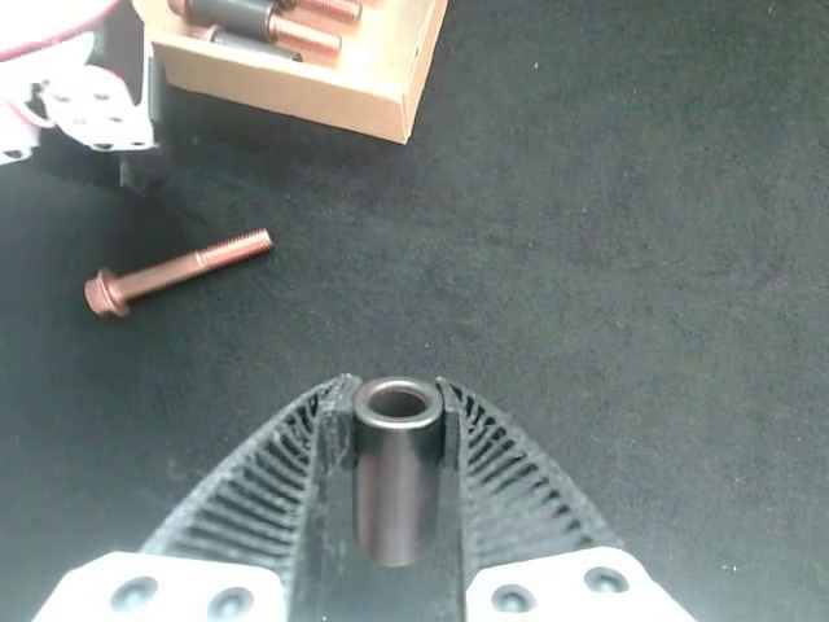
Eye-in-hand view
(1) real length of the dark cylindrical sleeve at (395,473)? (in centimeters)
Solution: around 4.3 centimeters
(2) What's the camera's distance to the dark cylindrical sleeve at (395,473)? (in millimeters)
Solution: Roughly 120 millimeters from the viewpoint.
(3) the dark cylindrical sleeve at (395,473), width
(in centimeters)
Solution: That'd be about 1.8 centimeters.
